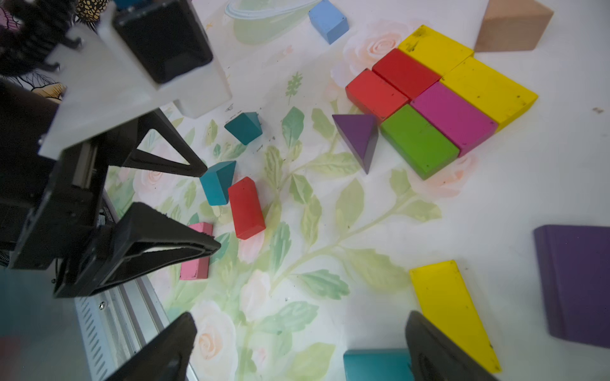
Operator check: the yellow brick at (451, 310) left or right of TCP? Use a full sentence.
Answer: The yellow brick at (451, 310) is positioned to the gripper's right.
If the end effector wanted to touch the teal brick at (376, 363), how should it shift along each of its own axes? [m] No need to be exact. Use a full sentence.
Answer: Using the gripper's own axes, the move from the fingertips to the teal brick at (376, 363) is 0.05 m to the right, 0.07 m down and 0.02 m forward.
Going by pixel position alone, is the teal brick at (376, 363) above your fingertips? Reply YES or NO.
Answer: NO.
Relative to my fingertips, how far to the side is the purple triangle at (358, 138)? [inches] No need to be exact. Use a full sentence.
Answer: The lateral offset of the purple triangle at (358, 138) from the gripper fingertips is 2 in to the right.
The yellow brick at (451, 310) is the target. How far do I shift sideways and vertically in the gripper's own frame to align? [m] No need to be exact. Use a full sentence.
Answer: The alignment correction needed for the yellow brick at (451, 310) in gripper coordinates is 0.10 m to the right and 0.03 m down.
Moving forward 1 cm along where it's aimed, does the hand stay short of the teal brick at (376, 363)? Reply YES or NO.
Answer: YES
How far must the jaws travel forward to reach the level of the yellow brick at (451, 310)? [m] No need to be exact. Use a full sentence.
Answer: The approach-axis offset between the TCP and the yellow brick at (451, 310) is 0.03 m.
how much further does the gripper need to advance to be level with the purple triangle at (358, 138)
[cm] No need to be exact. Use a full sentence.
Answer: Along where the gripper points, the separation between its tips and the purple triangle at (358, 138) is 12 cm.
